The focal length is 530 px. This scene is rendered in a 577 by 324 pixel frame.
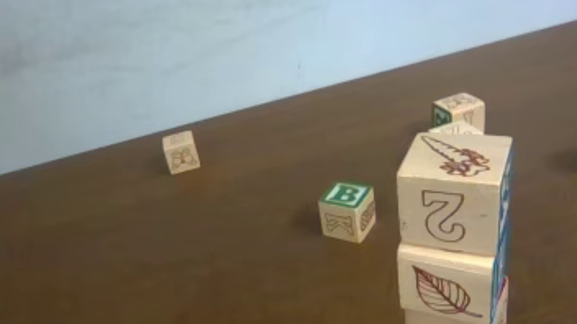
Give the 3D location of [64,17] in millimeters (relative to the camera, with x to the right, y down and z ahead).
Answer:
(-235, -153, 536)

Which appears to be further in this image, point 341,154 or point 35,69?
point 35,69

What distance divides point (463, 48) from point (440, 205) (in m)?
0.535

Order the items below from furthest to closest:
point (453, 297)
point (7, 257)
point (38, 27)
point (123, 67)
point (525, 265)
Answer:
point (123, 67) > point (38, 27) > point (7, 257) > point (525, 265) > point (453, 297)

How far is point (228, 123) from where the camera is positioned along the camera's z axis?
0.605 metres

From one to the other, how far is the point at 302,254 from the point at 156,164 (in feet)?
0.742

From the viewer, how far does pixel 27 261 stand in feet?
1.406

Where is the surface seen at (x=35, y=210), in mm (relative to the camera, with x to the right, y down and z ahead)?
(-255, 49, 504)

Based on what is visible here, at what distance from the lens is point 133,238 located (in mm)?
437

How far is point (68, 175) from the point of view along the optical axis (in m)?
0.558

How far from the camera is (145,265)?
0.401 meters

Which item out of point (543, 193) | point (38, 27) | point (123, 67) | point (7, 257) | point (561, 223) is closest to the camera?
point (561, 223)

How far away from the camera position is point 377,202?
43.1 cm

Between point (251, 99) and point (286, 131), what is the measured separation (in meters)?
0.088

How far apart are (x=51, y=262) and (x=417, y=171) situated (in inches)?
13.81

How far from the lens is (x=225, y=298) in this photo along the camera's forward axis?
1.175 feet

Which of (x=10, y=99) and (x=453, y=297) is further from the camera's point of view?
(x=10, y=99)

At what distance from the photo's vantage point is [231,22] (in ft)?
1.919

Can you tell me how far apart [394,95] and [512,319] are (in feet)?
1.063

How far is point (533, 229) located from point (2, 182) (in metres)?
0.527

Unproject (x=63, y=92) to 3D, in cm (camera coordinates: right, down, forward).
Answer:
(-25.3, -7.9, 57.0)

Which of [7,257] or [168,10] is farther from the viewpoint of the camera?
[168,10]

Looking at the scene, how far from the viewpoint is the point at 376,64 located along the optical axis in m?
0.652
